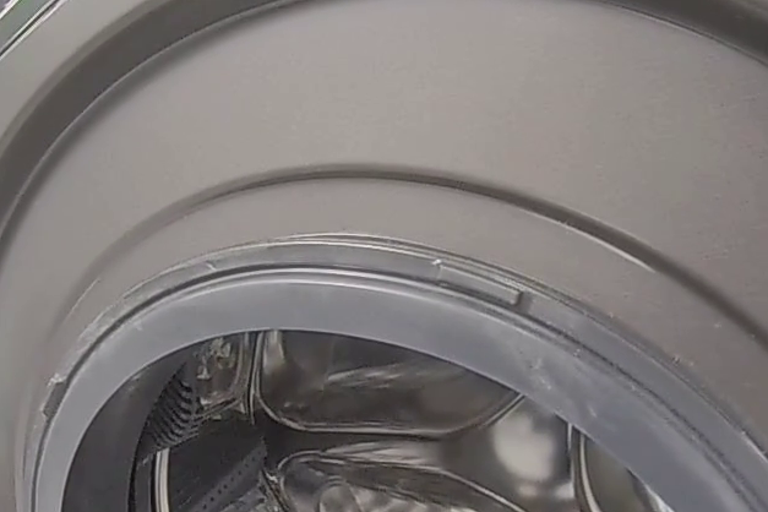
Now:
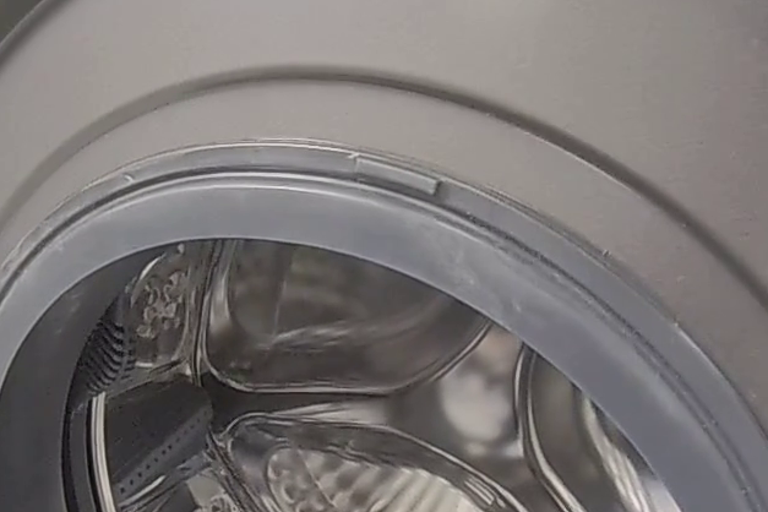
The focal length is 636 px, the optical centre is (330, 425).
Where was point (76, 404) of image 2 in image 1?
[142, 458]
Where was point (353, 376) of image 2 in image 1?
[405, 417]
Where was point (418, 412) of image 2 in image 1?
[469, 454]
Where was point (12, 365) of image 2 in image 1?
[87, 431]
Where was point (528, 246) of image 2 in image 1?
[605, 356]
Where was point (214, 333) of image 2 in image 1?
[268, 373]
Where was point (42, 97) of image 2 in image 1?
[118, 176]
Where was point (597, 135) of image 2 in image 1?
[672, 248]
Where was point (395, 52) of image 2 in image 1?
[476, 158]
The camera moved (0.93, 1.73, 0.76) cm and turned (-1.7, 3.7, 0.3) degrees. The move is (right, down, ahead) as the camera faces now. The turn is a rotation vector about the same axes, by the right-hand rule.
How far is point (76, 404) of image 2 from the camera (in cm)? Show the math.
In image 1: (142, 458)
Lens distortion: too large to triangulate
Depth by eye ≈ 28.7 cm
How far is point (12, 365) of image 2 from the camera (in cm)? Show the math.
In image 1: (87, 431)
Lens distortion: too large to triangulate
Depth by eye ≈ 21.3 cm
